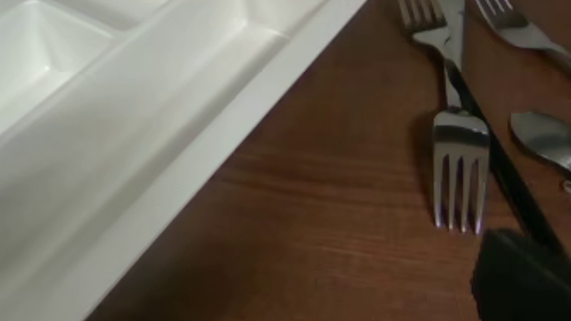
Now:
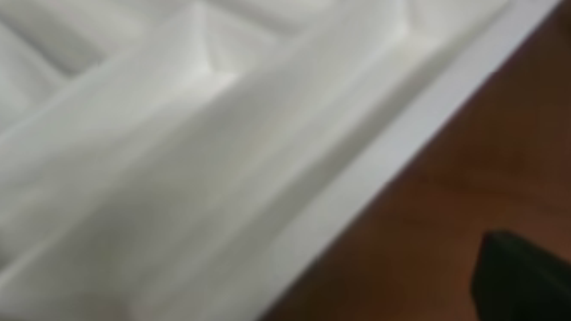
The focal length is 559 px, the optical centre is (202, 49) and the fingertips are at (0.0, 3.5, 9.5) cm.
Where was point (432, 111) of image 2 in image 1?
[260, 97]
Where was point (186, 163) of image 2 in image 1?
[17, 169]
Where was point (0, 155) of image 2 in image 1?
out of view
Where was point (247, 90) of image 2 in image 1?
[79, 88]
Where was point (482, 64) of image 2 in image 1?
[307, 52]
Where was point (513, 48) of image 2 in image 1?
[334, 36]
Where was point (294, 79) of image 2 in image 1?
[131, 74]
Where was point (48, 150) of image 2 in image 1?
out of view
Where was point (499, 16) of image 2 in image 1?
[323, 7]
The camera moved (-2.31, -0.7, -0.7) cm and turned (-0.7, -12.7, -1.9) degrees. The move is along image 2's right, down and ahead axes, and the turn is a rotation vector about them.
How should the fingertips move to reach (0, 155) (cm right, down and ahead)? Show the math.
In image 1: out of view, so can't triangulate
Depth ≈ 30.5 cm
Right of the camera = (x - centre x) · depth / focal length = (0 - 202) · 30.5 / 559 = -11.0 cm
Down from the camera = (y - centre y) · depth / focal length = (155 - 49) · 30.5 / 559 = 5.8 cm
Offset = (right, down, depth) - fingertips = (-11.0, 5.8, 30.5) - (0.0, 3.5, 9.5) = (-11.0, 2.3, 21.0) cm
Would the fingertips close on that exact spot? no
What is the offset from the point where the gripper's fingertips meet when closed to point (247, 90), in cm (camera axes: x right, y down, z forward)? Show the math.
In image 1: (79, 88)
Lens distortion: small
With the camera's turn undone = (79, 88) rotated by (0.7, 12.7, 1.9) degrees = (204, 78)
Parallax in x = 204 - 247 = -43 px
Pixels from centre = 204 - 202 = 2 px
Depth = (focal length · move right - pixels from centre · move ahead) / parallax = (559 · (-2.31) - 2 · (-0.7)) / (-43) = (-1291.29 - (-1.4)) / (-43) = -1289.89 / (-43) = 30.0 cm
Right of the camera = (x - centre x) · depth / focal length = (247 - 202) · 30.0 / 559 = 2.4 cm
Down from the camera = (y - centre y) · depth / focal length = (90 - 49) · 30.0 / 559 = 2.2 cm
Offset = (right, down, depth) - fingertips = (2.4, 2.2, 30.0) - (0.0, 3.5, 9.5) = (2.4, -1.3, 20.5) cm
Would the fingertips close on that exact spot? no
